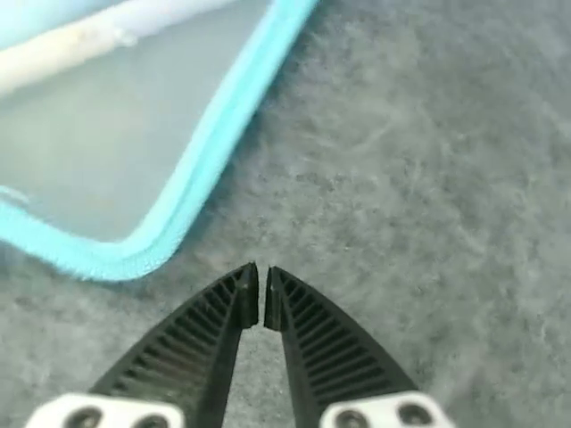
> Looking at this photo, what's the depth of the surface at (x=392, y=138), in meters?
0.174 m, roughly.
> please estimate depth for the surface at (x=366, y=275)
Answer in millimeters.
167 mm, roughly.
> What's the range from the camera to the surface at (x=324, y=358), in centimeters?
Around 9.3 cm.
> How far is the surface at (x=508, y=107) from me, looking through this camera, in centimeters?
18.4 cm.
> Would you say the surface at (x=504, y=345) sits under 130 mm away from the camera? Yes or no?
no
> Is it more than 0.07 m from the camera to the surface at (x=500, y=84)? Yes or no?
yes
